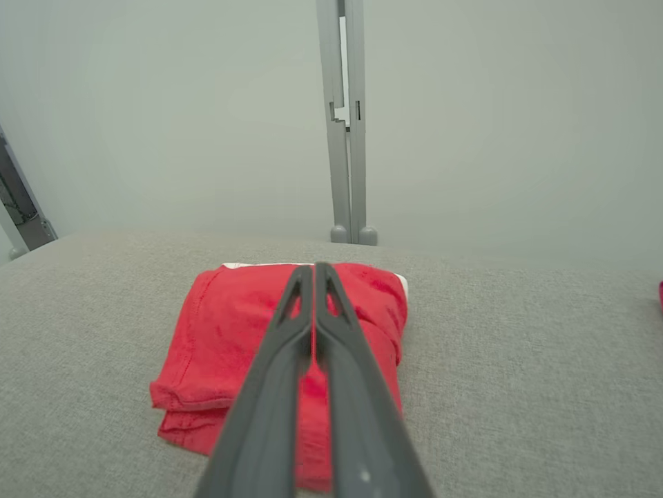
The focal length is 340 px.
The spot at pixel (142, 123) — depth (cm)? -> around 78.9 cm
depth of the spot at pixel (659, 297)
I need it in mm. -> around 318 mm
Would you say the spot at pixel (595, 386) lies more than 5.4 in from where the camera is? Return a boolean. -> true
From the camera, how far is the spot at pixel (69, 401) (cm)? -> around 24.8 cm
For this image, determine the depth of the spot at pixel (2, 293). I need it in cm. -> around 40.0 cm
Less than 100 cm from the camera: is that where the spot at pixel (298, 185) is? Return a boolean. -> true
